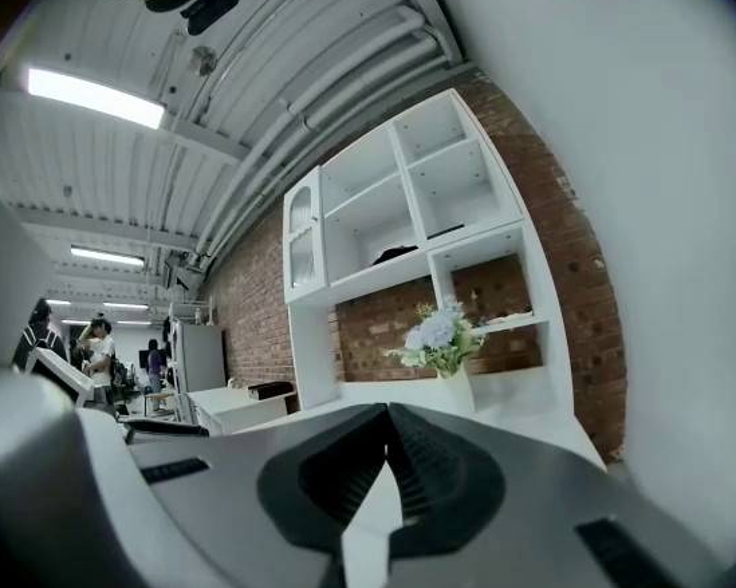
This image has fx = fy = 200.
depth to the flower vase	338 mm
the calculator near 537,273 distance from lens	No calculator in view
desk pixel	539,429
